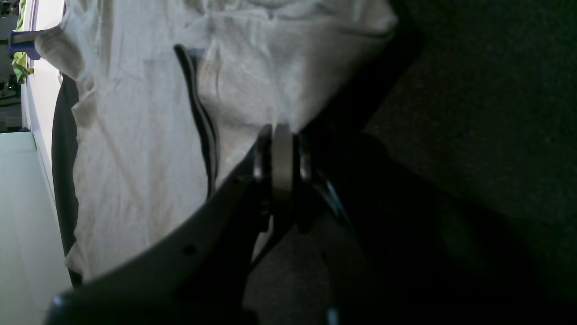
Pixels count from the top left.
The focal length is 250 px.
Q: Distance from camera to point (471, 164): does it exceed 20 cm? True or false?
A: false
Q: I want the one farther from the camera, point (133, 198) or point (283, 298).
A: point (133, 198)
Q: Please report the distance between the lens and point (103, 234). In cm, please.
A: 38.9 cm
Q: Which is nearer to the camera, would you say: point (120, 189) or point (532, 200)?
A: point (532, 200)
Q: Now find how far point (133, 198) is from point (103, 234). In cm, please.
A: 17.8 cm
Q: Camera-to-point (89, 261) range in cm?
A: 46.6 cm
